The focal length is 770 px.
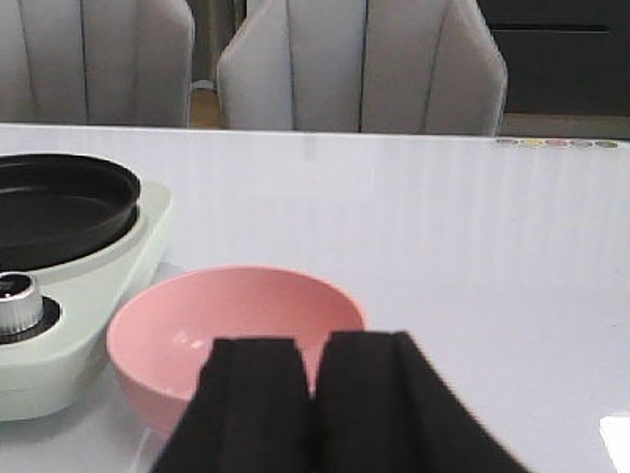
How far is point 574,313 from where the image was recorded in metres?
0.544

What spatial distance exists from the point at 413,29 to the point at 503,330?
90.5 cm

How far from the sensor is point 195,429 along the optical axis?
0.091 meters

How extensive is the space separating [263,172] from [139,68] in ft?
3.562

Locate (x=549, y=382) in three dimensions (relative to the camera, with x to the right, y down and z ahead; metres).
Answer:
(0.138, 0.085, 0.469)

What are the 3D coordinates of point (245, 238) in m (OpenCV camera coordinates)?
(-0.058, 0.001, 0.642)

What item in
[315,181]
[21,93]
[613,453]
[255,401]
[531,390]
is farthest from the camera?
[21,93]

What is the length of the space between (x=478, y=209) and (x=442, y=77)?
0.633 metres

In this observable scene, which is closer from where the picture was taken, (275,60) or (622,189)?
(622,189)

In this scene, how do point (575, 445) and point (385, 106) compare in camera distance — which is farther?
point (385, 106)

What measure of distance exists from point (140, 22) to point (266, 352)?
1743 mm

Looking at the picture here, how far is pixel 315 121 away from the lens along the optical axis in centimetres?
137.5

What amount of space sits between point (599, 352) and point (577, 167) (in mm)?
369

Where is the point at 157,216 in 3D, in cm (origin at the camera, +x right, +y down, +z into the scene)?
(-10.8, -1.4, 53.0)

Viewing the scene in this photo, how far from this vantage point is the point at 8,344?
15.04 inches

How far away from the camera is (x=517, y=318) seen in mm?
535

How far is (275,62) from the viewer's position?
1324 mm

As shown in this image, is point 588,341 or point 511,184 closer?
point 588,341

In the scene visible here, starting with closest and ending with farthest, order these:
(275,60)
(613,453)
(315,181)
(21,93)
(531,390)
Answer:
(613,453) < (531,390) < (315,181) < (275,60) < (21,93)

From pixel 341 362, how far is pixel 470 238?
56.1 cm

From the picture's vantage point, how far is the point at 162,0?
1697mm

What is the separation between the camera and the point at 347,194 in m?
0.738

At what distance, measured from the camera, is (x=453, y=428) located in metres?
0.089
